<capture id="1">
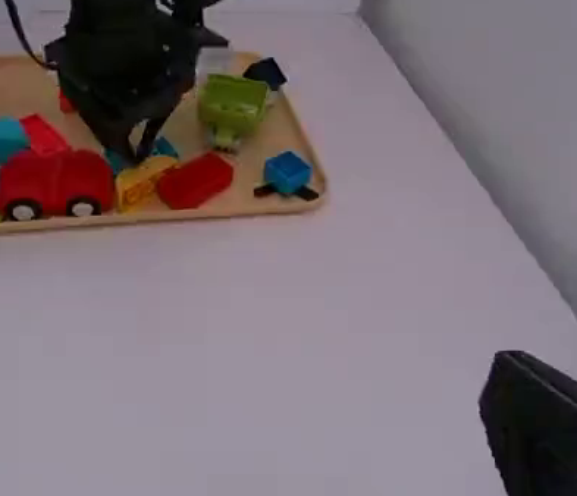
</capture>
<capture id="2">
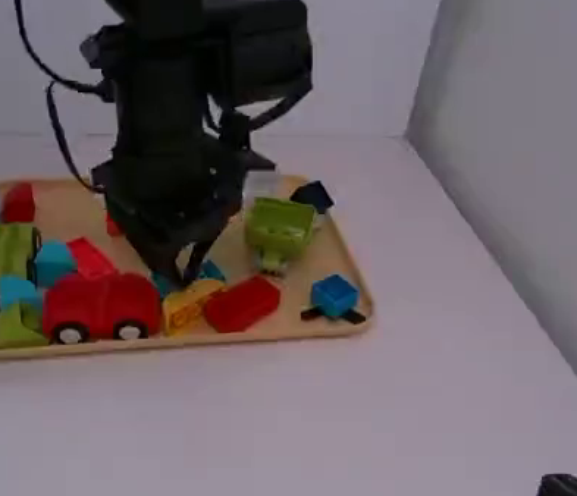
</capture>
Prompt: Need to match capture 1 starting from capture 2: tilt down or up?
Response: down

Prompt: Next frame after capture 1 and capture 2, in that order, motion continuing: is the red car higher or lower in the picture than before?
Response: lower

